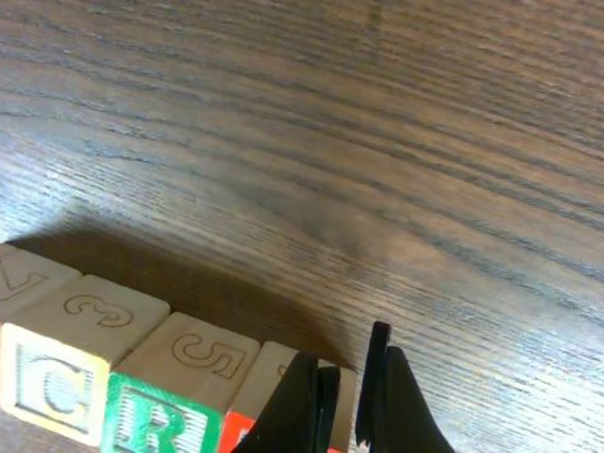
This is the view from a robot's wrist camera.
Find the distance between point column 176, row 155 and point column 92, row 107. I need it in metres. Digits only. 0.027
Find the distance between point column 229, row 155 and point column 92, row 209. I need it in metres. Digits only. 0.047
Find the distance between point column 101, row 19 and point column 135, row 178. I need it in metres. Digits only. 0.041
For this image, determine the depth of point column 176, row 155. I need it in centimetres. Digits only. 11.2
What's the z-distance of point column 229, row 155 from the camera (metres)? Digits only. 0.109
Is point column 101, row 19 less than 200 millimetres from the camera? yes
